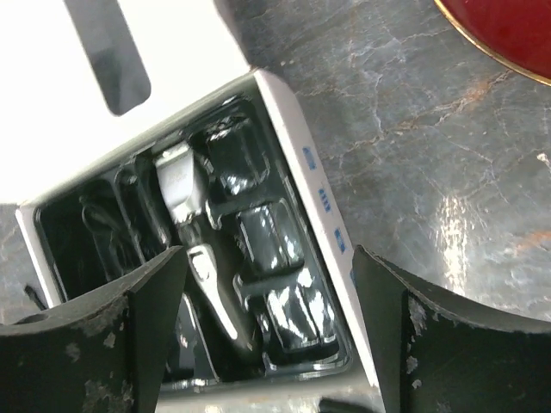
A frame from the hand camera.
[request] If you were aiming the camera, would you swing it right or left to put the black tray at (65, 232) dead centre? Answer in JSON.
[reply] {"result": "left"}
[request] With columns numbered from the right edge, is the column shift that would bring the black tray at (65, 232) to the centre positive or negative? Answer in JSON.
[reply] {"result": "negative"}
